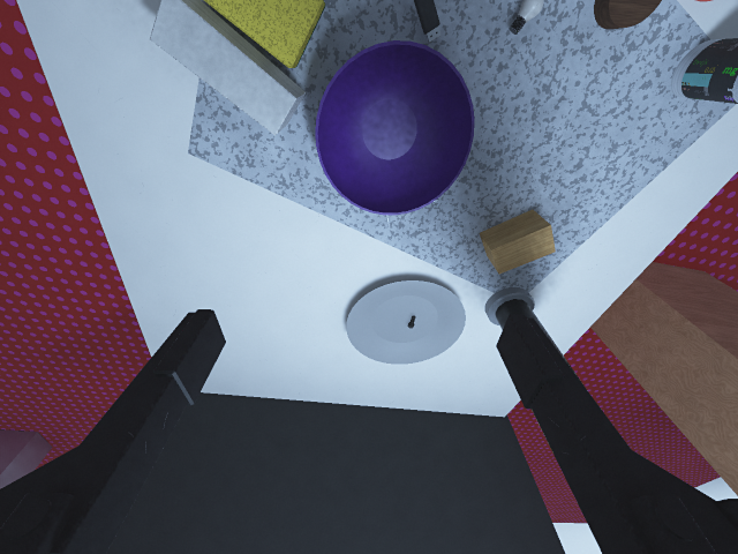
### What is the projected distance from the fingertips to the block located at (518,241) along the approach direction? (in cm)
32.0

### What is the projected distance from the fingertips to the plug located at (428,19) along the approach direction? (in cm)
35.6

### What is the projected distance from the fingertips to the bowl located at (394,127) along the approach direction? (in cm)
36.3

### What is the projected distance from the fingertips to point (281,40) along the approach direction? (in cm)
32.7

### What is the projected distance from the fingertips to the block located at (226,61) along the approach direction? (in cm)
29.0

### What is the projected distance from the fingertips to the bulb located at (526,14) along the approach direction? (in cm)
35.0

